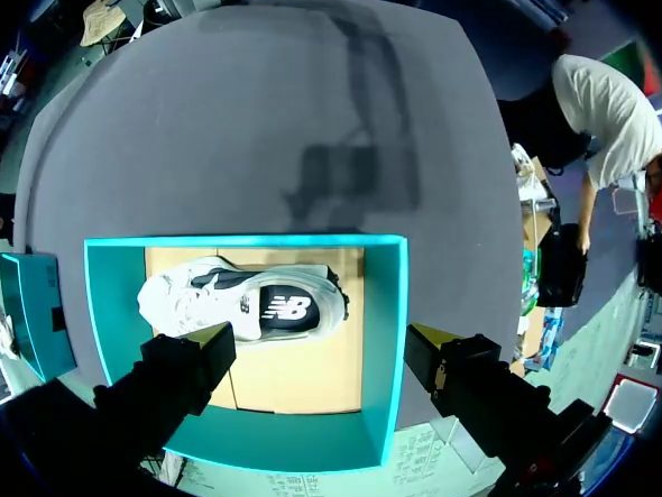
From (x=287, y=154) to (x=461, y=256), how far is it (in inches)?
12.71

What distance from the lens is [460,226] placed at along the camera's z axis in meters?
0.35

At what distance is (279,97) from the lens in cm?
32.7

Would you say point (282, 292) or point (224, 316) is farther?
point (282, 292)

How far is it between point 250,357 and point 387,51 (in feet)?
1.99

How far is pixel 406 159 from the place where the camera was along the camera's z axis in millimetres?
345

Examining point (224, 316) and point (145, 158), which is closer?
point (224, 316)

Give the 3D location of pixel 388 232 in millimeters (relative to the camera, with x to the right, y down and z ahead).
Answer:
(85, -23, 343)

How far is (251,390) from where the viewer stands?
12.68 inches

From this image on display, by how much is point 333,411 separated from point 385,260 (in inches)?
10.90

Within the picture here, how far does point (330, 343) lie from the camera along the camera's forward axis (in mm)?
333

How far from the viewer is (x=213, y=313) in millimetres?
232

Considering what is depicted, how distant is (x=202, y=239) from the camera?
188 millimetres

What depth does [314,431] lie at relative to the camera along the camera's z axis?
11.16 inches

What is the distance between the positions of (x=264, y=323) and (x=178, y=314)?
109 mm

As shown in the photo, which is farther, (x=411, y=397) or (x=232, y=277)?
(x=411, y=397)

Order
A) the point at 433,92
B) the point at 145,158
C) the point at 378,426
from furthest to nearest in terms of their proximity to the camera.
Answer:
1. the point at 433,92
2. the point at 145,158
3. the point at 378,426

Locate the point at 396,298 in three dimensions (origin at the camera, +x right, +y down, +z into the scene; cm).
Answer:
(6.1, 4.8, 21.4)

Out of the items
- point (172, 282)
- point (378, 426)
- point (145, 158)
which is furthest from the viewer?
point (145, 158)

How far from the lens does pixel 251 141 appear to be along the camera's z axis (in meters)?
0.33

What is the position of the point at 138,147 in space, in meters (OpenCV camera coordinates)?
(-0.362, -0.186, 0.305)

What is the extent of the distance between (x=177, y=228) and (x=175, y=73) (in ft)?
1.10

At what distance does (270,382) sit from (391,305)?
239 millimetres
